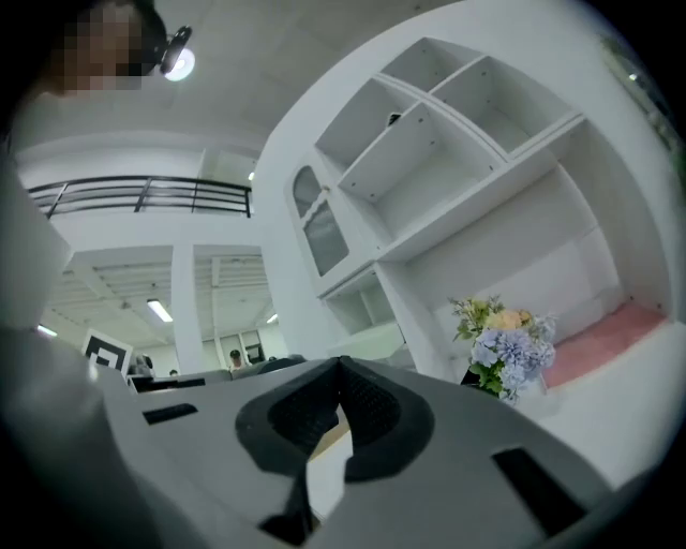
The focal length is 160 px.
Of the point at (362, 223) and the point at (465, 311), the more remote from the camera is the point at (362, 223).
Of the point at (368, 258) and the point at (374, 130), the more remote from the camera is the point at (374, 130).
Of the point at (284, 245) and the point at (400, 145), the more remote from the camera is the point at (284, 245).
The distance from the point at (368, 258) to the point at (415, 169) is 45.9 cm.
